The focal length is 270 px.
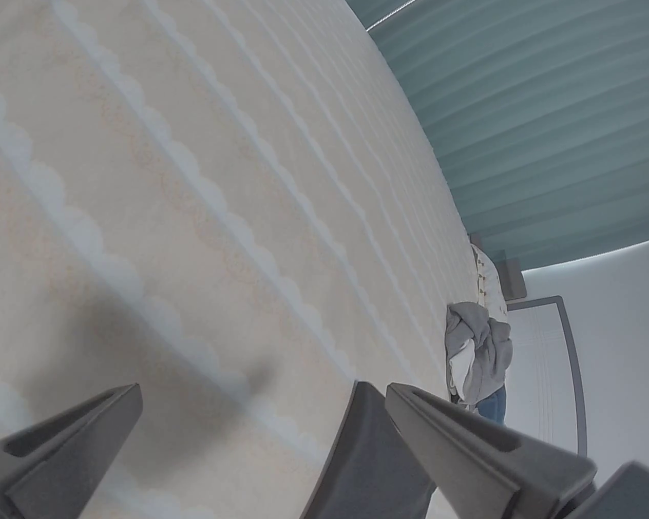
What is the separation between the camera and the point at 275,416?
0.513ft

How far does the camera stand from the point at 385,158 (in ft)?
1.506

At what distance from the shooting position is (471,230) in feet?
5.525

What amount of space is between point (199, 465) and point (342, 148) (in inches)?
13.27

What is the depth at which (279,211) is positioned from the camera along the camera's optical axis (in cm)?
19.9

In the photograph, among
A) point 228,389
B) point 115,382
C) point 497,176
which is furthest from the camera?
point 497,176

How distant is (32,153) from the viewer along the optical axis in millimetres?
69

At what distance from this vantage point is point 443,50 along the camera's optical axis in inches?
42.75

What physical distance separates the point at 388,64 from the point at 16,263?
5.269 feet

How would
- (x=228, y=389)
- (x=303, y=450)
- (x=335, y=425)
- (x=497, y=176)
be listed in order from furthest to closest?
(x=497, y=176)
(x=335, y=425)
(x=303, y=450)
(x=228, y=389)

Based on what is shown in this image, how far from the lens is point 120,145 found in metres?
0.108

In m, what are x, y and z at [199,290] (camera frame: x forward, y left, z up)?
(0.133, 0.067, -0.017)

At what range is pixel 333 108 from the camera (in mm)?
337

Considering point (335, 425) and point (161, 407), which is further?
point (335, 425)

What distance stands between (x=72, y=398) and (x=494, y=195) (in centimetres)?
184.4

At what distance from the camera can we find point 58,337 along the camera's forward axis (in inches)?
2.78

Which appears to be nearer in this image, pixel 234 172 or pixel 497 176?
pixel 234 172

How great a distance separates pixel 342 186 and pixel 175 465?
0.283 m

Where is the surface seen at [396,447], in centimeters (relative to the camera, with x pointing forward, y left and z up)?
(25.2, -8.5, -19.8)

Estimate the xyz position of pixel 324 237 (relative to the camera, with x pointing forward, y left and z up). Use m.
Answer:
(0.241, 0.000, 0.019)

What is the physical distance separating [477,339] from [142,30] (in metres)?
0.726

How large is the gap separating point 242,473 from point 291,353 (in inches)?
3.33
